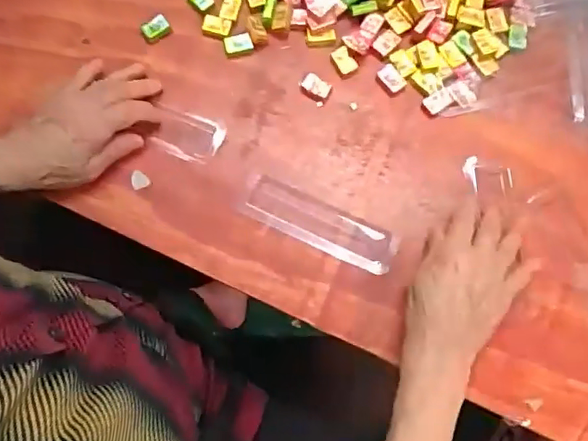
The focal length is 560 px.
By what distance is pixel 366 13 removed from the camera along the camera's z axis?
1.713ft

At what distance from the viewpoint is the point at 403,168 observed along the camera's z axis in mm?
490

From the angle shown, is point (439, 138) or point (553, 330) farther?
point (439, 138)

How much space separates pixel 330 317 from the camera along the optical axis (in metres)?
0.457

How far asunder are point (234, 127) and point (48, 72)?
18.3 cm

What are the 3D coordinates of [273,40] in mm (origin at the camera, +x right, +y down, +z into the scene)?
(-19, -169, 523)

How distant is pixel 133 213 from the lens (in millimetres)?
481

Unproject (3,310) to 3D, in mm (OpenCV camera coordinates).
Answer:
(-178, 55, 341)

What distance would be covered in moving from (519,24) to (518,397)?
0.334m

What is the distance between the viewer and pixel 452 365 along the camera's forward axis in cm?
39.2

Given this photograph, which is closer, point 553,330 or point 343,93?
point 553,330

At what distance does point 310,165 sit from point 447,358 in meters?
0.199

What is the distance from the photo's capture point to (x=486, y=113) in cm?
49.4

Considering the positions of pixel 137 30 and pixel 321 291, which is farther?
pixel 137 30

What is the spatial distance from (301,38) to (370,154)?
12.9 cm

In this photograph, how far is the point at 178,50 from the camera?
1.723 feet

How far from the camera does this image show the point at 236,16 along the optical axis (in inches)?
20.58

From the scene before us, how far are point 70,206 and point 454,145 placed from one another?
0.340 meters

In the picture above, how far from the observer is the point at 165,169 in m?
0.490

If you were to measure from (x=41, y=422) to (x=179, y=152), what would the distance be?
26.7 cm

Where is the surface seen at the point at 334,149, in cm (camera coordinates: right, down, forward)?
(3.6, -6.4, 49.6)
